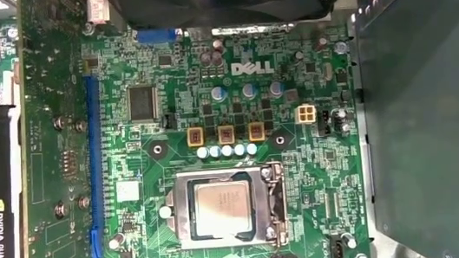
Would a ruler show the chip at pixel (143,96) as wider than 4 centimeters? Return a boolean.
false
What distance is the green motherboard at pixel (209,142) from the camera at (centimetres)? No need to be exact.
~21 centimeters
